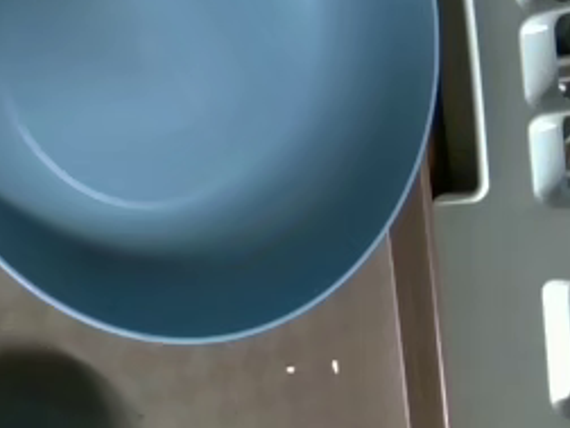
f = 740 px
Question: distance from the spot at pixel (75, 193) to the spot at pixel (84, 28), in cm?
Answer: Straight line: 5.9 cm.

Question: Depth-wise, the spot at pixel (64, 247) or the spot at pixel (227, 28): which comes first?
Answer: That's the spot at pixel (64, 247).

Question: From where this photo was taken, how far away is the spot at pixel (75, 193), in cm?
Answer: I'd say 25.6 cm.

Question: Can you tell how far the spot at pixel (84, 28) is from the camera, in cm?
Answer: The spot at pixel (84, 28) sits about 25.6 cm away.

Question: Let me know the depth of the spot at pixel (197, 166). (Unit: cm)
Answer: Depth: 28.7 cm.

